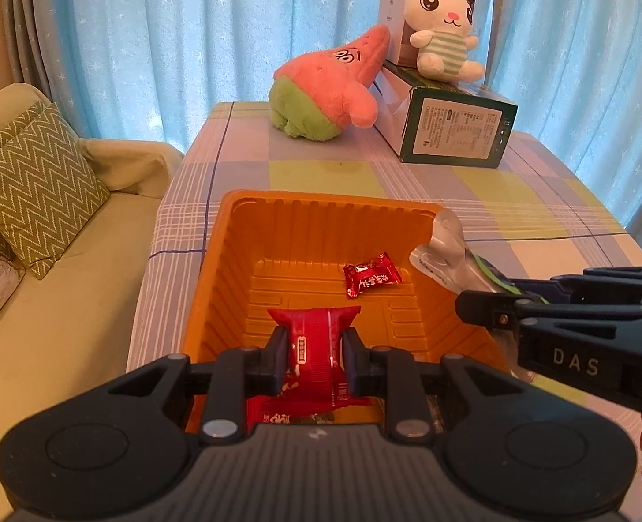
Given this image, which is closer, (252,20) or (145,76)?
(252,20)

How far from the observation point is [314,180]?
430mm

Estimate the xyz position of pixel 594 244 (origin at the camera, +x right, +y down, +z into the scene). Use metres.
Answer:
(0.456, -0.024, 0.407)

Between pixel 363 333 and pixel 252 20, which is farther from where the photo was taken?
pixel 252 20

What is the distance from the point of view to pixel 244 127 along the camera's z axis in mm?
530

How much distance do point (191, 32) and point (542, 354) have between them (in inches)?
38.34

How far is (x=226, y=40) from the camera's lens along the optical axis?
2.229ft

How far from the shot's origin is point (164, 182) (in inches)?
34.65

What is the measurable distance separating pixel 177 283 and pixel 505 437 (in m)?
0.30

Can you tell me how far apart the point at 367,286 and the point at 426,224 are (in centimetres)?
8.3

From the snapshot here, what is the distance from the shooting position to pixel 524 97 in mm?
691

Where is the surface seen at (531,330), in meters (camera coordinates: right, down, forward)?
(0.080, 0.027, 0.105)

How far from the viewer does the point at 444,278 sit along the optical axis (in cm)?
19.0

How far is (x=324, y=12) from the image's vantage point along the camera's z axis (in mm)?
641

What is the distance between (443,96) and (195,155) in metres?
0.38

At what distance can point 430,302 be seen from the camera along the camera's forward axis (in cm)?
28.8

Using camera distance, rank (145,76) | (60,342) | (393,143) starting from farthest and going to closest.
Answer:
1. (145,76)
2. (60,342)
3. (393,143)

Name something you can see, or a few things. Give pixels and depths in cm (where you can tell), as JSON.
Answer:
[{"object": "small red candy", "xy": [372, 276], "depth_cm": 30.6}, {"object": "dark green box", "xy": [454, 130], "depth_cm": 45.8}, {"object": "orange tray", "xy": [220, 258], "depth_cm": 23.7}, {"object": "zigzag cushion", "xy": [31, 183]}, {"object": "red snack packet", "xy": [313, 351], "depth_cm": 14.0}, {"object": "white plush bunny", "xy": [443, 42], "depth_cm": 38.3}]
